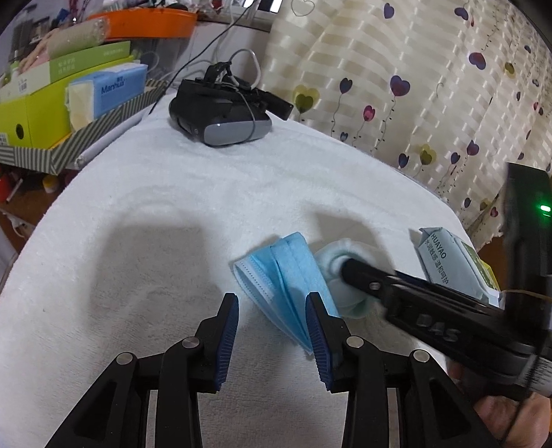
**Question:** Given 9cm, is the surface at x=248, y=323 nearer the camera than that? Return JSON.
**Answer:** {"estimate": false}

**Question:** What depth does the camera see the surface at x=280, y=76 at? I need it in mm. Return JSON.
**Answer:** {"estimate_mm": 426}

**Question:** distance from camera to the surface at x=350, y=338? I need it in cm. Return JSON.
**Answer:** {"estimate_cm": 7.5}

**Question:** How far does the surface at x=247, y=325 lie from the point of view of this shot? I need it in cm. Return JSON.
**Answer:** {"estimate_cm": 13.8}

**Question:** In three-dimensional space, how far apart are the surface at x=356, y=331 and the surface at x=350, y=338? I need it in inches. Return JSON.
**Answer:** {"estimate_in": 4.1}

